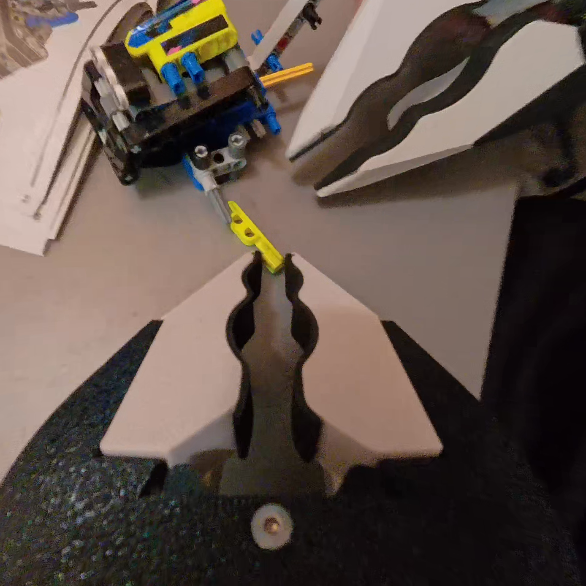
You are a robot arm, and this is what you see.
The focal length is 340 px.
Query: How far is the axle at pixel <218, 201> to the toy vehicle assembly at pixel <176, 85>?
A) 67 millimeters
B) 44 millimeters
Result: B
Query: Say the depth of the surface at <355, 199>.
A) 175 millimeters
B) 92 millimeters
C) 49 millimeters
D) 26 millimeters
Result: A
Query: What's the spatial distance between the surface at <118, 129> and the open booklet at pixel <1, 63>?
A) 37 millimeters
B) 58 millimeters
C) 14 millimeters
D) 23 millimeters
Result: B
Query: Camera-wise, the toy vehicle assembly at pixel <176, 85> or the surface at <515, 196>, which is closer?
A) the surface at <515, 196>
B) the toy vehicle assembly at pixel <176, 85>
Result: B
